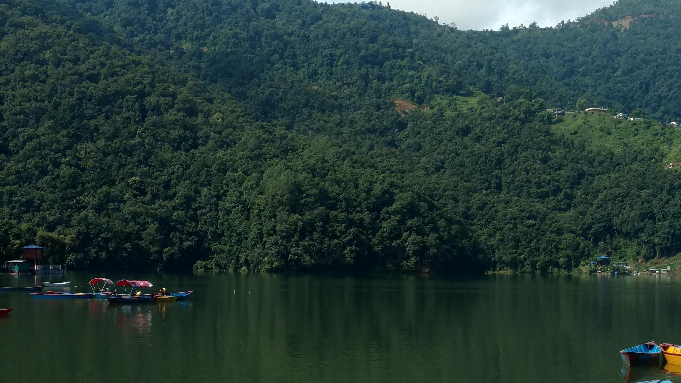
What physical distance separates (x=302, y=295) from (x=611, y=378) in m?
43.5

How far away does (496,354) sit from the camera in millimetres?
37058

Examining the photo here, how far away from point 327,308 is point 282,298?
10851 mm

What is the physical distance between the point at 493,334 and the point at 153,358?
16.6 metres

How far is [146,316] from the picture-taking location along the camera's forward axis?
5216cm

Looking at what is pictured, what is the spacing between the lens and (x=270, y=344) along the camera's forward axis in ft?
129

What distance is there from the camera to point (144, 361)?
1315 inches

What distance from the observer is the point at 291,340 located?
40947 mm

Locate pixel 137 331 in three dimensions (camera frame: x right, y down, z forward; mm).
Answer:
(-8638, 6018, 43941)

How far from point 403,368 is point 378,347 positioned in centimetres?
637

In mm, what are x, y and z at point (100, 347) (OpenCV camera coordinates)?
(-8659, 5705, 37369)

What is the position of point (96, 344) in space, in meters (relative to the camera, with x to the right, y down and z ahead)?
(-9.04, 5.74, 38.34)

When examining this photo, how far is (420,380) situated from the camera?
30105mm

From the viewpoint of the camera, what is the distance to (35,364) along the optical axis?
32.3m

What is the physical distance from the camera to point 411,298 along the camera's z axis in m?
72.2

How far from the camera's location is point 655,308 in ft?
214
